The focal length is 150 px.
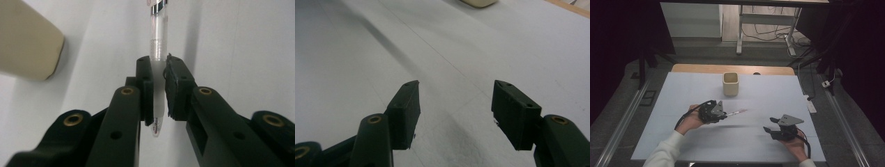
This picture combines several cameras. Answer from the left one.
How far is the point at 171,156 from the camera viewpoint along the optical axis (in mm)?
154

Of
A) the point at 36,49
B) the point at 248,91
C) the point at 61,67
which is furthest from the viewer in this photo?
the point at 61,67

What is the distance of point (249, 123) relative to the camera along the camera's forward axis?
0.219ft

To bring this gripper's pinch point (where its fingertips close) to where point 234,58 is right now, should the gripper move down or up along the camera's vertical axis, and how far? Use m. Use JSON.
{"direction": "up", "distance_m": 0.023}

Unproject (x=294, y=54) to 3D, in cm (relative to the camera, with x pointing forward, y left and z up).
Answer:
(15.3, -14.9, 2.9)

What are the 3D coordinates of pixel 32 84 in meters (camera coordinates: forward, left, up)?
(0.221, 0.170, -0.001)

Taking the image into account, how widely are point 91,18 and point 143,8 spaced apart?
79 millimetres

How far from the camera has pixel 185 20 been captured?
19.1 cm

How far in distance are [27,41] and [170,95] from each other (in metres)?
0.177

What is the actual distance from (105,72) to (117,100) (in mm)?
134

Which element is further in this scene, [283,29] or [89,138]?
[283,29]

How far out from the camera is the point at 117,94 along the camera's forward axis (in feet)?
0.250

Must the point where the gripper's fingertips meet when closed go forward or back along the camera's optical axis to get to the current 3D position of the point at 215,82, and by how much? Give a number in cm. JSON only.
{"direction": "forward", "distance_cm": 5.5}

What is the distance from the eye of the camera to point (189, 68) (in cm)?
17.3

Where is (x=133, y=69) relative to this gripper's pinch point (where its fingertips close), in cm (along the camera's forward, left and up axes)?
(8.2, 2.3, 1.3)

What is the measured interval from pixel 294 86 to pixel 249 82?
3.8 cm

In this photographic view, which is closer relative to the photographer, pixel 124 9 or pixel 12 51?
pixel 12 51

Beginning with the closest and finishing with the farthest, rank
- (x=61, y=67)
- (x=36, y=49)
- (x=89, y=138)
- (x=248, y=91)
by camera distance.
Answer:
(x=89, y=138), (x=248, y=91), (x=36, y=49), (x=61, y=67)

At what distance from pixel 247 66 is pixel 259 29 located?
0.046 meters

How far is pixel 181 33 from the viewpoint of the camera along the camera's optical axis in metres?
0.187

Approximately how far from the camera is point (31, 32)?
0.562 ft

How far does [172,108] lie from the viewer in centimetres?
8.7

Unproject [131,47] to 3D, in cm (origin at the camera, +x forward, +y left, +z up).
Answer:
(19.8, 2.1, 4.7)

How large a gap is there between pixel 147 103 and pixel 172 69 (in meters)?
0.025

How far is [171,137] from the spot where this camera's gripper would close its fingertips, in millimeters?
82

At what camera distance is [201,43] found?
0.582ft
